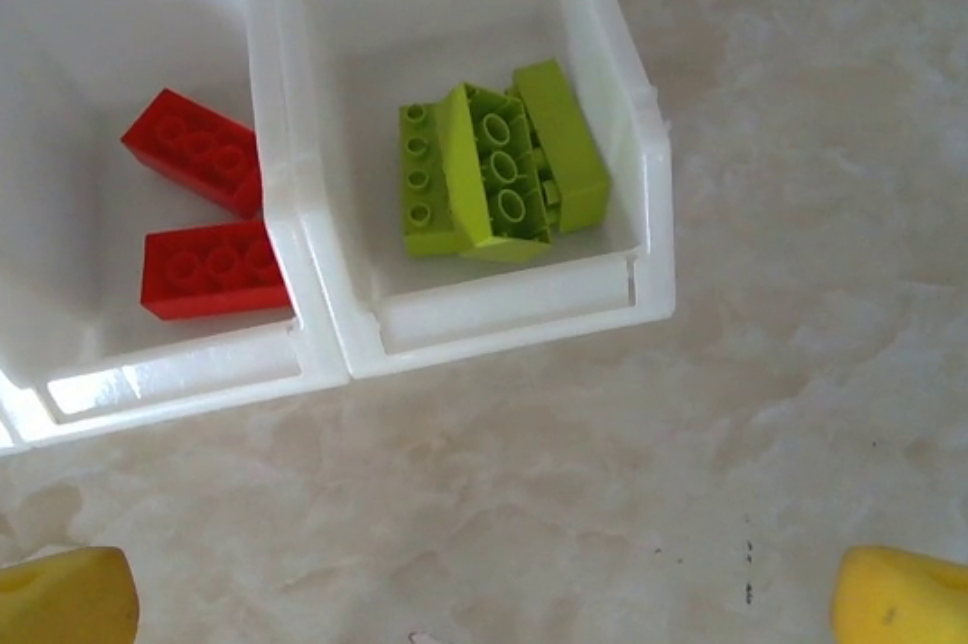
For the jaws to reach the lime green lego seen at (575,177), they need to travel 1 inch right, 0 inches up and 8 inches forward.
